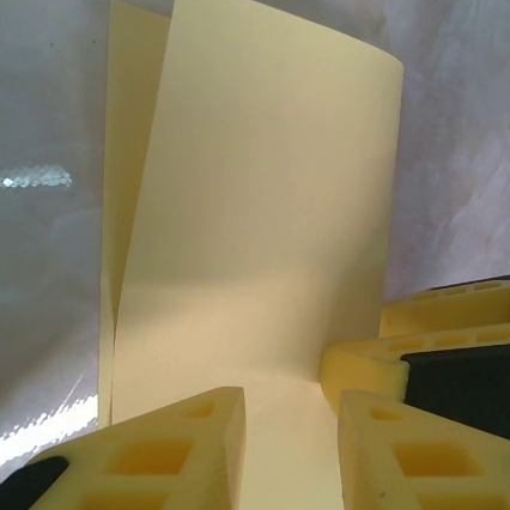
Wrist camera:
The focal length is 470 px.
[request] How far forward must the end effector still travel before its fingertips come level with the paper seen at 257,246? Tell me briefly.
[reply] It's 1.9 in.
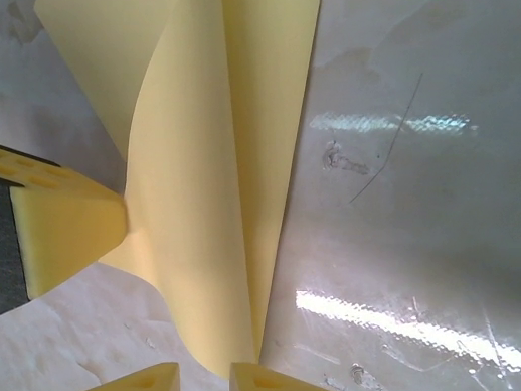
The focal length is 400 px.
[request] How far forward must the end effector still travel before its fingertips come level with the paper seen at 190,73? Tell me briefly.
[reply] It's 2.1 in.
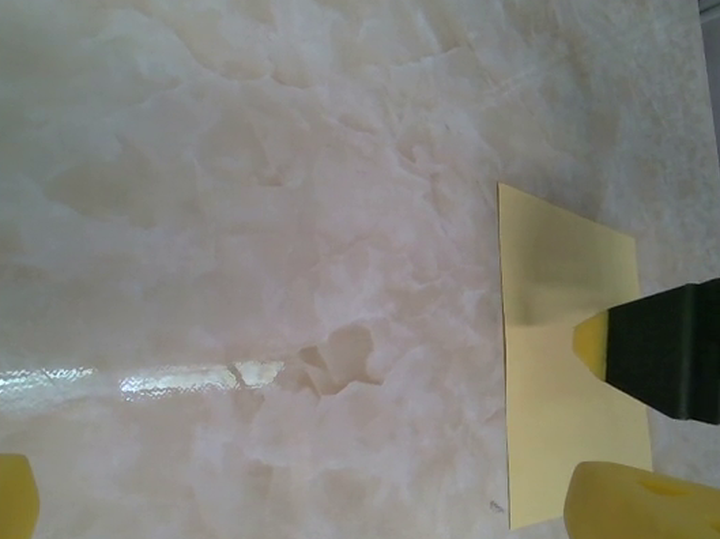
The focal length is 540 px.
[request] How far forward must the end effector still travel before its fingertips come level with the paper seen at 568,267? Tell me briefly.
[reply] It's 10.0 in.
